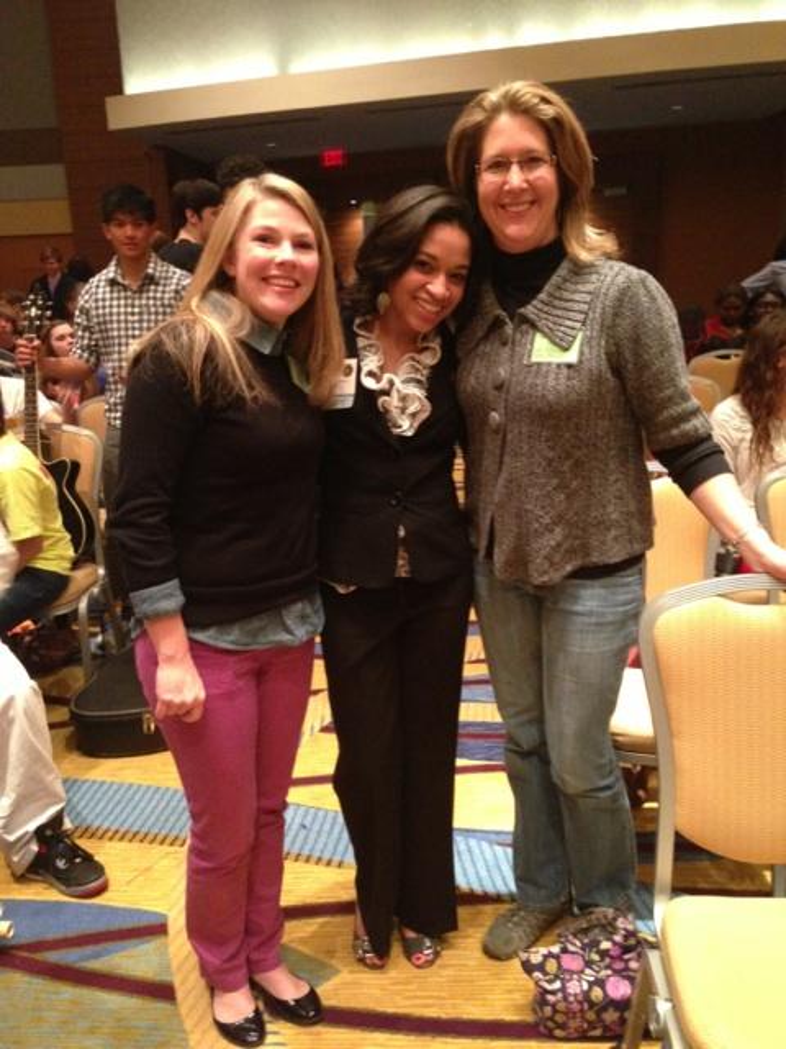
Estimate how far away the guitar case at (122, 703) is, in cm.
272.3
